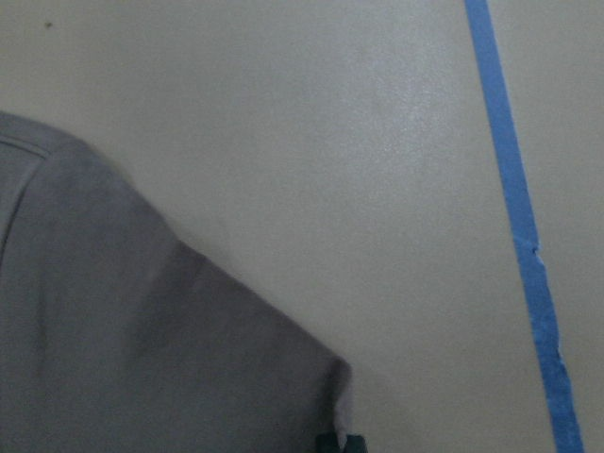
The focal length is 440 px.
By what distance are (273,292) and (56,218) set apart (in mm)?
110

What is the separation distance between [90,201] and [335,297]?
4.86 inches

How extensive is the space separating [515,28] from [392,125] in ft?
0.244

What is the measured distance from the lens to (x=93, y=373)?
0.187 metres

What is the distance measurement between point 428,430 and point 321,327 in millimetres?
57

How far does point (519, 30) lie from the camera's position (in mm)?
202

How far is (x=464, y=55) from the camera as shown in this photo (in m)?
0.202

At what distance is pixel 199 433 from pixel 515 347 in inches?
5.16

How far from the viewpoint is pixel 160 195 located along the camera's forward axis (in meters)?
0.203

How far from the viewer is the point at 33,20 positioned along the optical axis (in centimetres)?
23.3

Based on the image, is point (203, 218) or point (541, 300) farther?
point (203, 218)

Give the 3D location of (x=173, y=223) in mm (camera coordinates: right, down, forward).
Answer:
(-59, -1, 199)

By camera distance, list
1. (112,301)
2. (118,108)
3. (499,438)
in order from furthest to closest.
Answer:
(118,108) > (112,301) > (499,438)

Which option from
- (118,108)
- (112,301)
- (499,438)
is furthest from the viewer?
(118,108)

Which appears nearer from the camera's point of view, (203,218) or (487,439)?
(487,439)

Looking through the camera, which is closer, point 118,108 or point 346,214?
point 346,214

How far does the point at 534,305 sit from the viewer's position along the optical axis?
0.572 feet

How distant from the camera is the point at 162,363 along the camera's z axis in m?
0.186

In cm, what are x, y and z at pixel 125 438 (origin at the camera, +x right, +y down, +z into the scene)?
(-7.3, 8.8, 18.0)

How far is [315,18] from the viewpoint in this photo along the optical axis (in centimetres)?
21.5

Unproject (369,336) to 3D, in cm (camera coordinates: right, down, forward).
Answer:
(2.7, 4.6, 17.9)

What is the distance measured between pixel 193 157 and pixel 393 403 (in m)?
0.138

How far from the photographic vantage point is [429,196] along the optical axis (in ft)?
0.620
